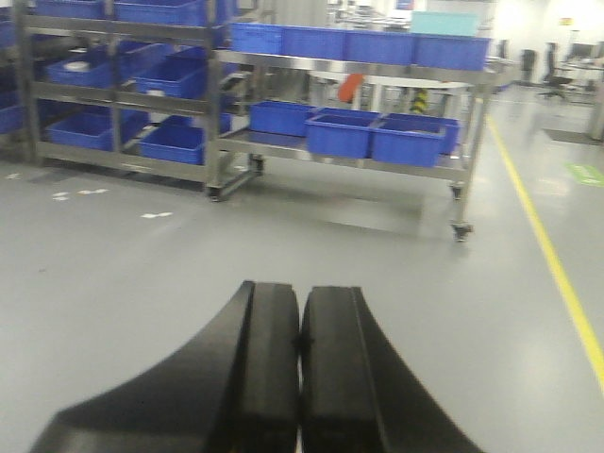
Find the difference in distance from the camera, point x=246, y=133 versus the top tier located at x=368, y=68. Answer in a sentence.
Answer: The front-to-back separation from the top tier located at x=368, y=68 back to point x=246, y=133 is 40 centimetres.
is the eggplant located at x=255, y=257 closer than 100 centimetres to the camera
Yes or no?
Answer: I'd need a view that shows the eggplant, and this one doesn't.
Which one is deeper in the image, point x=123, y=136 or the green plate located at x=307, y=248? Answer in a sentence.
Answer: I don't see a green plate.
